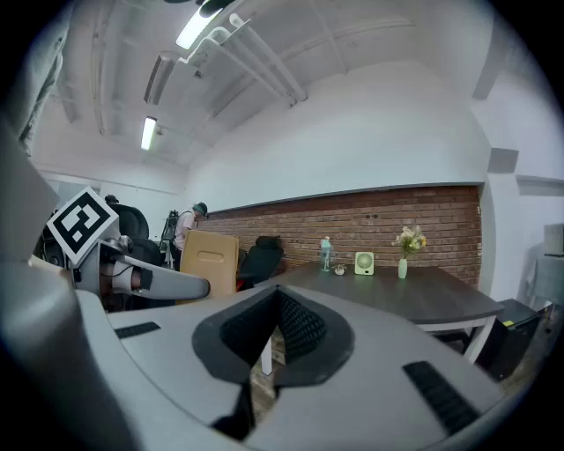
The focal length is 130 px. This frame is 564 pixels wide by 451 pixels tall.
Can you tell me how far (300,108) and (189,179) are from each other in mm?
3748

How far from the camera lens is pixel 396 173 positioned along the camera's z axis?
84.3cm

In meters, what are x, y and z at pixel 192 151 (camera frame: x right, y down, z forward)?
(-2.423, -1.945, 2.959)

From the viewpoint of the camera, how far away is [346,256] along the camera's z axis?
1157 mm

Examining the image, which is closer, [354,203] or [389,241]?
[389,241]

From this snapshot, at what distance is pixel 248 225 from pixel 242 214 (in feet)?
0.78

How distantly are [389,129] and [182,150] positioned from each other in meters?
4.34

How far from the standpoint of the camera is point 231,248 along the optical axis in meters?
0.19

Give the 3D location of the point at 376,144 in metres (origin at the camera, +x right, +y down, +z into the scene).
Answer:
(0.836, -0.686, 0.929)

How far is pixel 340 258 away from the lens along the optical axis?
1.19m

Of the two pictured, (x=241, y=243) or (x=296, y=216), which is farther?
(x=241, y=243)

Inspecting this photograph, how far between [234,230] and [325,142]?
5.954ft

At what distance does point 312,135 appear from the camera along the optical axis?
130.0cm

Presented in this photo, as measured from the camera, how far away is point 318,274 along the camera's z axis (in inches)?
36.43

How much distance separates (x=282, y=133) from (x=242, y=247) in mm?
1731

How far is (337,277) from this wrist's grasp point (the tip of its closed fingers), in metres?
0.88

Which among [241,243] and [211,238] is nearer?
[211,238]

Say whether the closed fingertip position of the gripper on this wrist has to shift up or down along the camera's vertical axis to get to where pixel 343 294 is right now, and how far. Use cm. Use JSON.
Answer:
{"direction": "down", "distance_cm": 30.0}

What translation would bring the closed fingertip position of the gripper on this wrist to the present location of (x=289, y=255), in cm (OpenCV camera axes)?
(9.5, 32.3, 140.9)

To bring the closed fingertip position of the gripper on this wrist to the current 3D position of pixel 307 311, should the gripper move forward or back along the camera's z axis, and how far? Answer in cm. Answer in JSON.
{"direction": "back", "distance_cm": 3.7}

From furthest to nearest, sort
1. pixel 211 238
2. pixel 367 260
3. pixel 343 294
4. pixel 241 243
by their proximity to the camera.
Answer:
pixel 241 243 > pixel 367 260 > pixel 343 294 > pixel 211 238

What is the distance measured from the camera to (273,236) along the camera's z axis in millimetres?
1586

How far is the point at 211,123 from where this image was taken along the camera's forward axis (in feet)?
6.99

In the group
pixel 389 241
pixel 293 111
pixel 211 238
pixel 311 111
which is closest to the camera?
pixel 211 238

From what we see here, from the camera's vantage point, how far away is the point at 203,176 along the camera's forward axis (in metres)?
2.87

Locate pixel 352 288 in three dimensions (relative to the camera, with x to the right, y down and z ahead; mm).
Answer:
(382, 359, 633)

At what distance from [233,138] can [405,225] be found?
2882 mm
